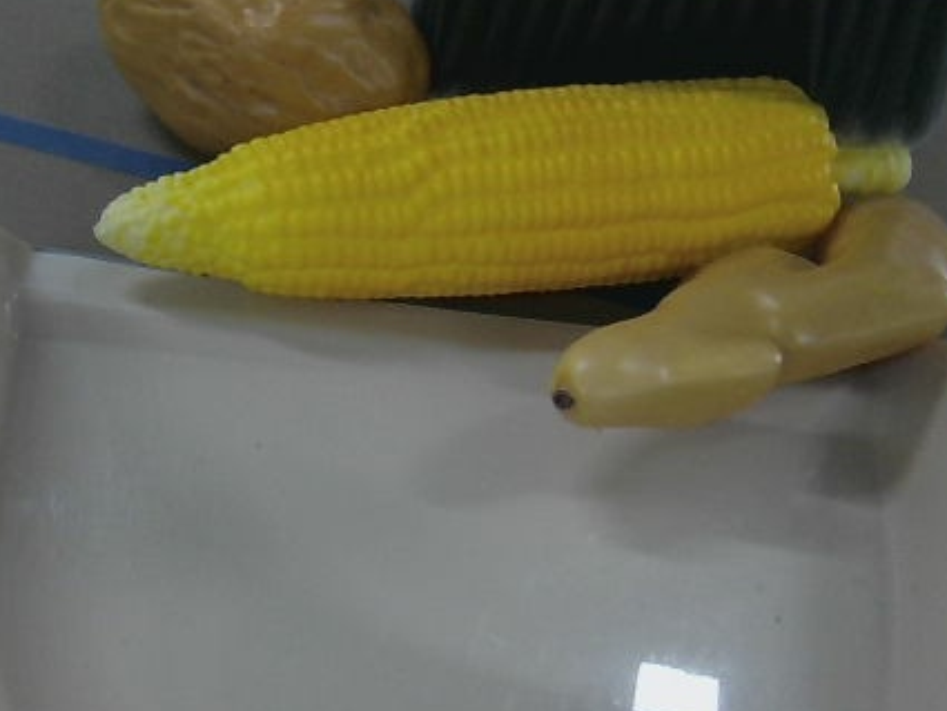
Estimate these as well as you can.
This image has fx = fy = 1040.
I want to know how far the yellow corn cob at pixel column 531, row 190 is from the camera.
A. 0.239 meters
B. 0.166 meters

A

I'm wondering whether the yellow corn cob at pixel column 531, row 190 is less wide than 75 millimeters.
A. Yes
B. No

A

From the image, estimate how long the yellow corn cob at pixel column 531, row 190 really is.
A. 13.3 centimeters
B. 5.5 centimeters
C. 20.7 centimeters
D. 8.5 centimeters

C

